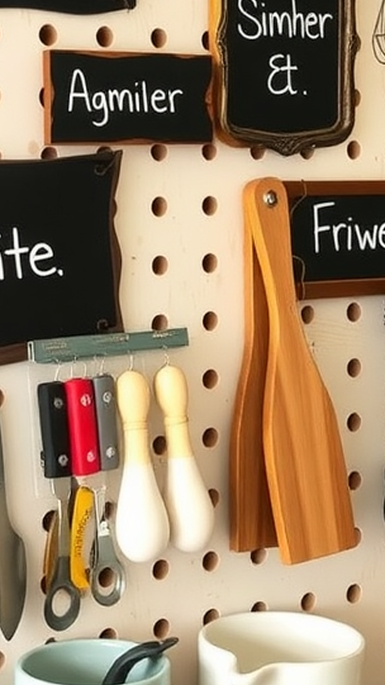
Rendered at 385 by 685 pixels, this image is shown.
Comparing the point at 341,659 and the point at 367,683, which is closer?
the point at 341,659

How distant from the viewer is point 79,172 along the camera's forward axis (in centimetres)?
116

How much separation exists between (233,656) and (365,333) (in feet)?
1.12

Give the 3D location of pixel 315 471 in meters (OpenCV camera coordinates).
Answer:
(0.11, 0.11, 1.28)

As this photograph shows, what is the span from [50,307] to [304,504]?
29cm

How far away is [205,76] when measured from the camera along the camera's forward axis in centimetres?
122

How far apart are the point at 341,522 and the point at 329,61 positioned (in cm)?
41

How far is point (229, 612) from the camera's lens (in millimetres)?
1302

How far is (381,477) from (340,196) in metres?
0.27

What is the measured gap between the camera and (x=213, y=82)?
4.06 feet

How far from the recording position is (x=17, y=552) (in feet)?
3.77

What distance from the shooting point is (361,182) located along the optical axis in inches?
52.5

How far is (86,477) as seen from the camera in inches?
47.0

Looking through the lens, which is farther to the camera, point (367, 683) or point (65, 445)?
point (367, 683)

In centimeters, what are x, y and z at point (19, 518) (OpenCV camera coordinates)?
(-14, 14, 117)

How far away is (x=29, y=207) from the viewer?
3.75 feet

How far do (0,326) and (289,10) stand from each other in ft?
1.29

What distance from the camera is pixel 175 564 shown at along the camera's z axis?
1262 millimetres

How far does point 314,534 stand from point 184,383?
7.4 inches

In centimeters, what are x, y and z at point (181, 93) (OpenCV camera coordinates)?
(-1, -21, 121)

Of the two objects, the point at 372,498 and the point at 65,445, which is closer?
the point at 65,445
